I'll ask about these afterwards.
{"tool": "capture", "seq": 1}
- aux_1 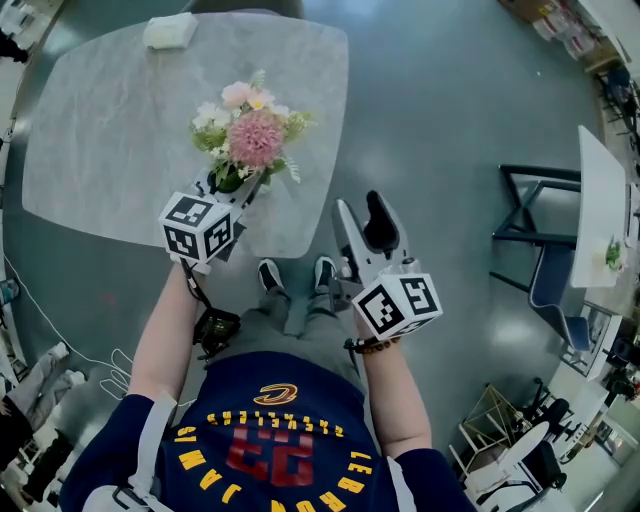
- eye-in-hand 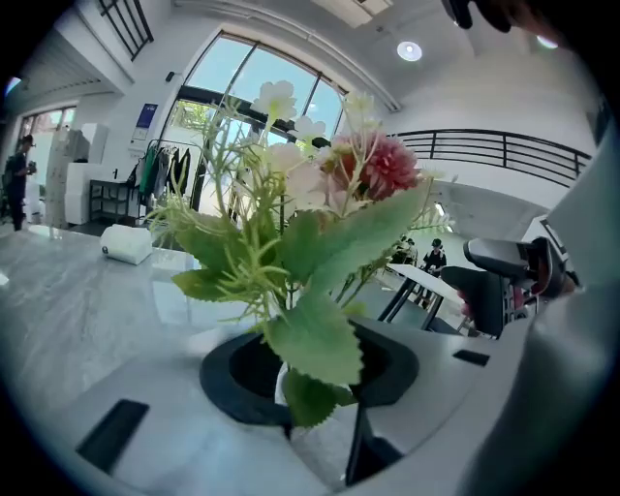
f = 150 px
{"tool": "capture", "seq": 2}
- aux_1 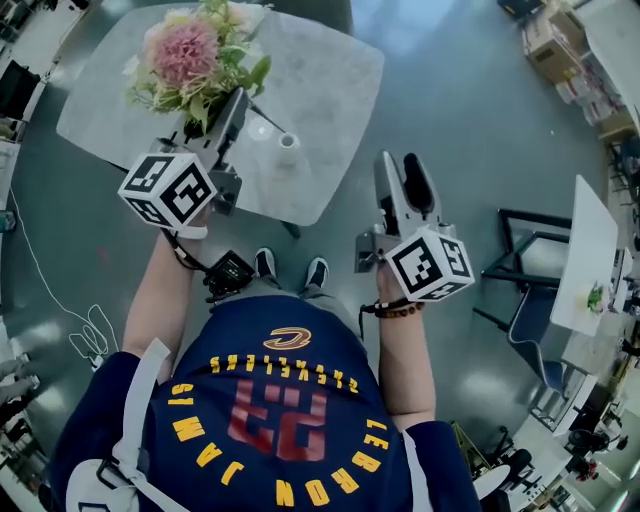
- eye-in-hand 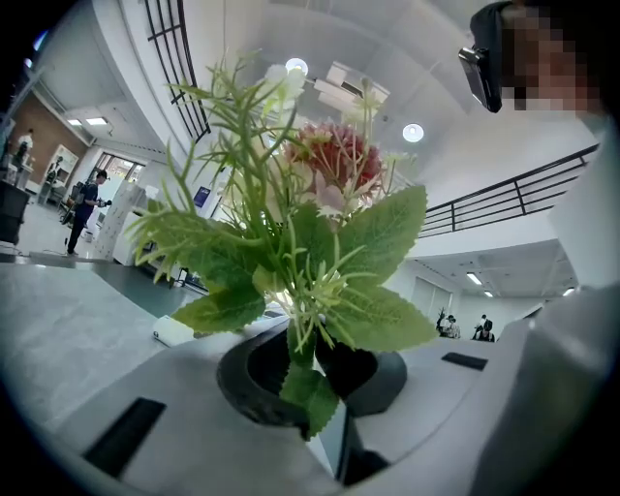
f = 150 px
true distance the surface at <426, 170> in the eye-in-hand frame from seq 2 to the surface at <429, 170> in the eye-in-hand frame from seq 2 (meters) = 0.12
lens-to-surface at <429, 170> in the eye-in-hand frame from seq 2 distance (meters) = 3.55
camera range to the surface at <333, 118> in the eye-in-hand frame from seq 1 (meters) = 3.05
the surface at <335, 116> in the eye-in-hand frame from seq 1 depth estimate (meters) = 3.05
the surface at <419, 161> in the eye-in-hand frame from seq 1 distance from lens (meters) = 2.55
